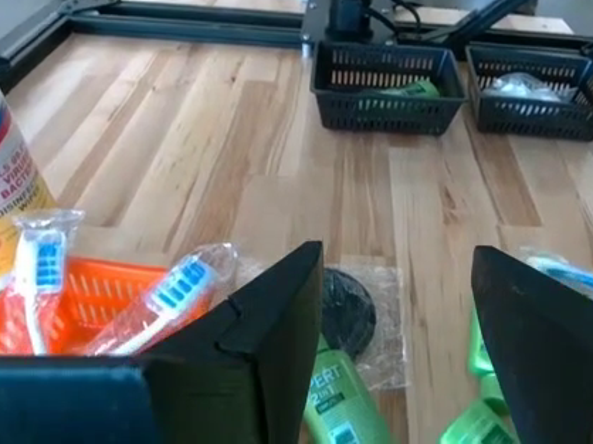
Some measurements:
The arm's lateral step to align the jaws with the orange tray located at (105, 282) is six inches to the left.
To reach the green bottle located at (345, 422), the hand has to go left.
